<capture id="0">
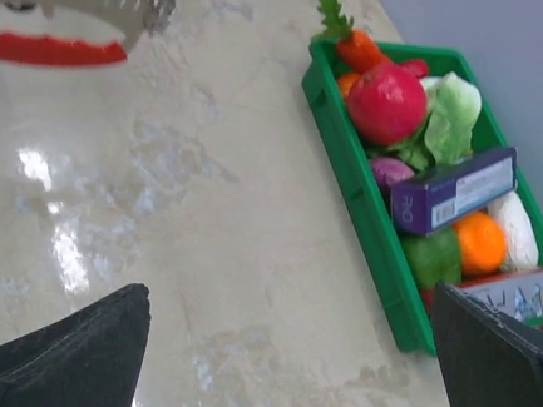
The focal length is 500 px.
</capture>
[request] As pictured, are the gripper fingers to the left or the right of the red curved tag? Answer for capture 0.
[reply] Right.
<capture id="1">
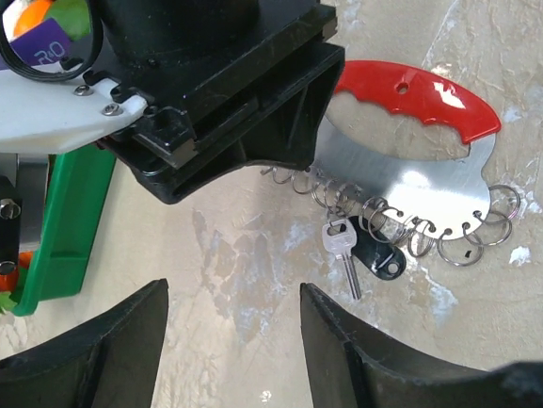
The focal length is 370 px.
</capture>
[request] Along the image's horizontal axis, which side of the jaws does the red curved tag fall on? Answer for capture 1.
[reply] Right.
